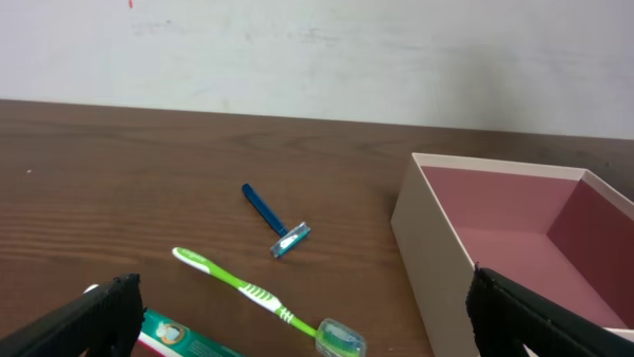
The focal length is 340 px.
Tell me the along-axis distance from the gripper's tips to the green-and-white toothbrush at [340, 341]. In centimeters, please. 9.1 centimeters forward.
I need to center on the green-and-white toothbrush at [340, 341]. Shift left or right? Confirmed: right.
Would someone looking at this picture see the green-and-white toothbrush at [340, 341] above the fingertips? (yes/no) No.
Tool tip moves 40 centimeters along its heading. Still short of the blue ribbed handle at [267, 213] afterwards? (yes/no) No
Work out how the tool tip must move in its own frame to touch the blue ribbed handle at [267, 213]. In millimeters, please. The gripper should go 34 millimeters to the left, 135 millimeters down and 239 millimeters forward.
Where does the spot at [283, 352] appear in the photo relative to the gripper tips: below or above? In the photo, the spot at [283, 352] is below the gripper tips.
